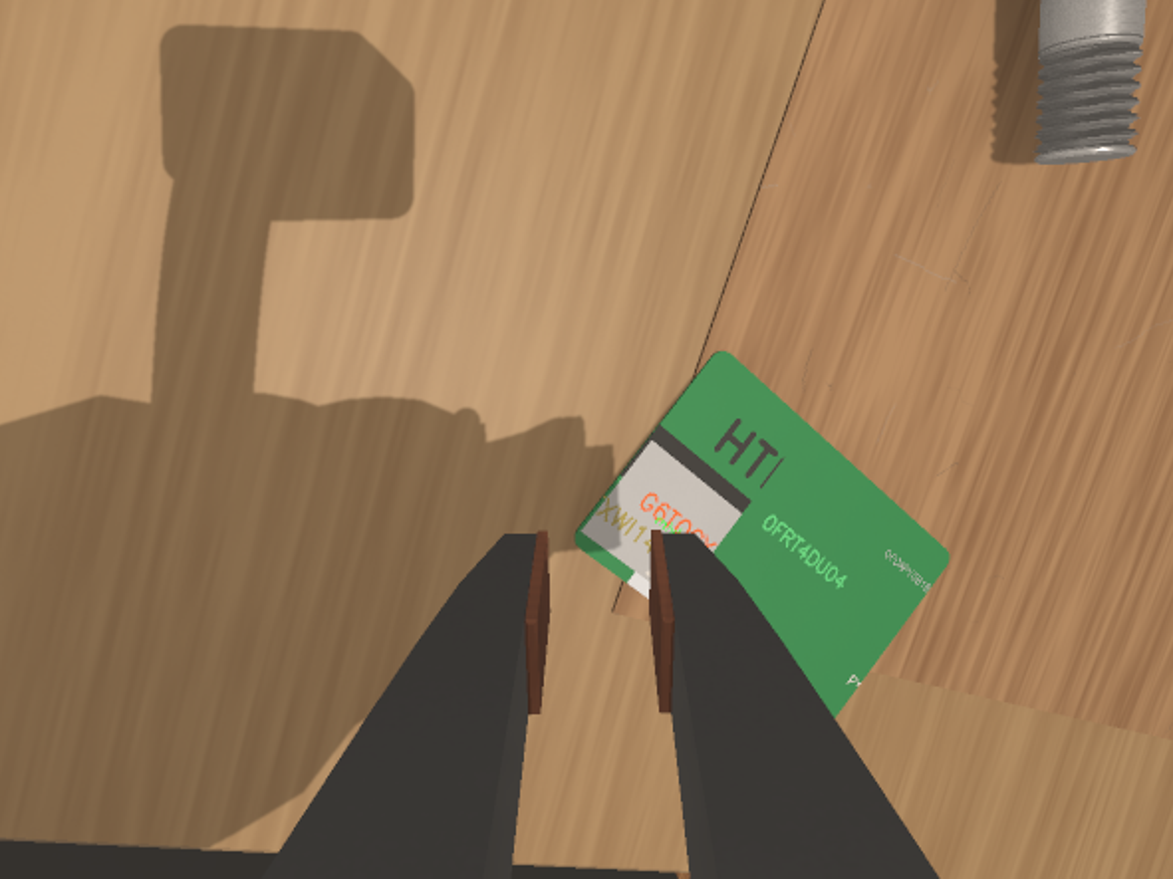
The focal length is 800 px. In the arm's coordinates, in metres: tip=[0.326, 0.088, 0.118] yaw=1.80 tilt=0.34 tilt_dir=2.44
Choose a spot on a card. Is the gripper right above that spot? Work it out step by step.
Card: at (773, 524)
Going straight down, the gripper lands at: (525, 477)
Error right in the image ≈ 0.058 m
Error up in the image ≈ -0.016 m
Image right, in the arm's axes = (cos(yaw), sin(yaw)) = (cos(1.80), sin(1.80)) = (-0.227, 0.974)
Image up, in the arm's axes = (-sin(yaw), cos(yaw)) = (-0.974, -0.227)
Move = error right × image right + error up × image up = 0.058 × (-0.227, 0.974) + (-0.016) × (-0.974, -0.227) = (0.002, 0.060) m
Target = tip + move = (0.326, 0.088) + (0.002, 0.060) = (0.328, 0.148) m
Length of the move = √(0.002² + 0.060²) = 0.060 m
Lined up (within 0.02 m)? 0.060 ≥ 0.02, so no
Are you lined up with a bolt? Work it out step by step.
Bolt: at (1088, 24)
Going straight down, the gripper lands at: (525, 477)
Error right in the image ≈ 0.113 m
Error up in the image ≈ 0.093 m
Image right, in the arm's axes = (cos(yaw), sin(yaw)) = (cos(1.80), sin(1.80)) = (-0.227, 0.974)
Image up, in the arm's axes = (-sin(yaw), cos(yaw)) = (-0.974, -0.227)
Move = error right × image right + error up × image up = 0.113 × (-0.227, 0.974) + 0.093 × (-0.974, -0.227) = (-0.116, 0.089) m
Target = tip + move = (0.326, 0.088) + (-0.116, 0.089) = (0.210, 0.177) m
Length of the move = √((-0.116)² + 0.089²) = 0.146 m
Lined up (within 0.02 m)? 0.146 ≥ 0.02, so no
